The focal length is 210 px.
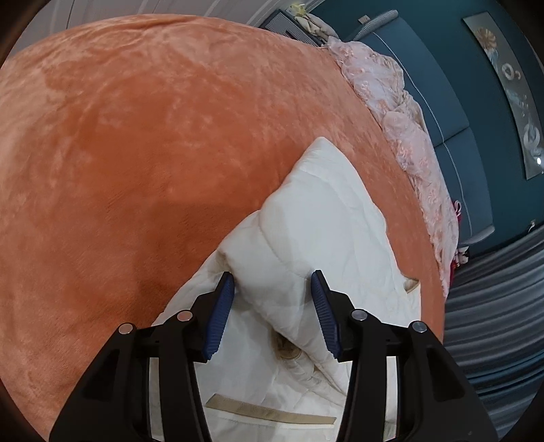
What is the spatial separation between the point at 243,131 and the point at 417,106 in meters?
1.200

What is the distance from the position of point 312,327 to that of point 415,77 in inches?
60.87

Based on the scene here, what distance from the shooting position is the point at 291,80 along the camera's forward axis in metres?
0.330

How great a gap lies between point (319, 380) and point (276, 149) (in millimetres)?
235

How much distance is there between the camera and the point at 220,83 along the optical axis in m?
0.199

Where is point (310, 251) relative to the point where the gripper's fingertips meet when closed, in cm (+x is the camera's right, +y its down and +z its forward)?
(2.7, -1.4, 1.0)

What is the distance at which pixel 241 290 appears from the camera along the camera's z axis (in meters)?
0.122

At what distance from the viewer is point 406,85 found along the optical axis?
927 mm

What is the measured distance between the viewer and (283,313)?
12.1 centimetres

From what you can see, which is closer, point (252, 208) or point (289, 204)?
point (289, 204)

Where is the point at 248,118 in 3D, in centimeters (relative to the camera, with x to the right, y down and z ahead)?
(-2.6, -11.4, 21.2)

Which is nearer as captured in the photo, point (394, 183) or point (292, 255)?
point (292, 255)

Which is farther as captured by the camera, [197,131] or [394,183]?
[394,183]

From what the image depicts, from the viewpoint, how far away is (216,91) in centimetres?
19.0

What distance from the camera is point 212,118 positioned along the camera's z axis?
0.177 m

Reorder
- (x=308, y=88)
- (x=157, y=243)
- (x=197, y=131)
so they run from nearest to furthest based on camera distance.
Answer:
(x=157, y=243) < (x=197, y=131) < (x=308, y=88)

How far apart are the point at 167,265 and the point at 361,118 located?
73.7 cm

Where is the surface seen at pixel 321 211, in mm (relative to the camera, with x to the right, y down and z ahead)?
(40, -8, 168)

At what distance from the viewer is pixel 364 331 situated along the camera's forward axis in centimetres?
6.5

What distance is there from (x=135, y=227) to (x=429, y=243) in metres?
1.258

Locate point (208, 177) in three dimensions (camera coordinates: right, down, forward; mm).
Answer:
(-51, -34, 158)

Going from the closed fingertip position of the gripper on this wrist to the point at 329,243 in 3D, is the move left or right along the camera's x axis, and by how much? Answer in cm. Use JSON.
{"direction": "right", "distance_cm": 4.4}

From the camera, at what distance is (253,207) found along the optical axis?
181mm

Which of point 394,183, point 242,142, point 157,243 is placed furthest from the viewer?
point 394,183

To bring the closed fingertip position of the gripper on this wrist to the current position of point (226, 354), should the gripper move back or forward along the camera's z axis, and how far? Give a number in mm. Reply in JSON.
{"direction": "back", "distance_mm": 21}

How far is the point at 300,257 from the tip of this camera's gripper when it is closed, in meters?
0.021

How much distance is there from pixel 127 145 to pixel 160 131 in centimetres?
3.1
